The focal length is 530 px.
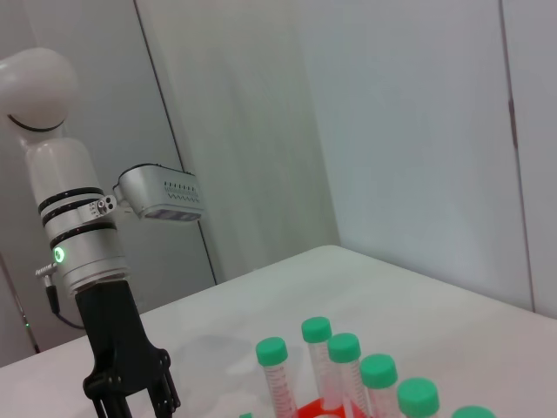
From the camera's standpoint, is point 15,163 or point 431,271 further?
point 15,163

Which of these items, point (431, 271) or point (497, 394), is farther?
point (431, 271)

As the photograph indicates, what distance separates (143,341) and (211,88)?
1.226 m

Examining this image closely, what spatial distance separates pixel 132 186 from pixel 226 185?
128.7 cm

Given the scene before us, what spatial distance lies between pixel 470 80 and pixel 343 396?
35.0cm

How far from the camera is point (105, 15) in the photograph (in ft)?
5.998

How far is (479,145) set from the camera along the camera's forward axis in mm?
571

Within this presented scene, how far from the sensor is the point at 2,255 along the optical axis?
1788 mm

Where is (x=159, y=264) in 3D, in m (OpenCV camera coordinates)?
(-0.479, 0.207, 2.030)

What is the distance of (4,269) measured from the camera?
180.0cm

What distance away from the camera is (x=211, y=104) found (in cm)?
160.9

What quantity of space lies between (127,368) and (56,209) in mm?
145

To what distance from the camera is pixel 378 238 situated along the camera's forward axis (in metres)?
0.794

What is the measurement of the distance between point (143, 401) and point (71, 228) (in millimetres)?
226

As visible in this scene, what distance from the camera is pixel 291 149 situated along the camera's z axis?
50.86 inches

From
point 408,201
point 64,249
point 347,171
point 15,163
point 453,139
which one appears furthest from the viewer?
point 15,163

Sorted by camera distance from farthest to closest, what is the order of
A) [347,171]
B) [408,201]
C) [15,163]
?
1. [15,163]
2. [347,171]
3. [408,201]

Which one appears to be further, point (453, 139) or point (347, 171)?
point (347, 171)

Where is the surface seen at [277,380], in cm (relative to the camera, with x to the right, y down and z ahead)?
(-0.6, 13.3, 41.4)

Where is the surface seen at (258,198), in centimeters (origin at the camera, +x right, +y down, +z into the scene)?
(-7.5, -3.7, 154.7)

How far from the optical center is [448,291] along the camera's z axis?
0.662 metres

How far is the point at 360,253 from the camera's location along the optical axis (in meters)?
0.850

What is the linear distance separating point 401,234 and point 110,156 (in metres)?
1.411
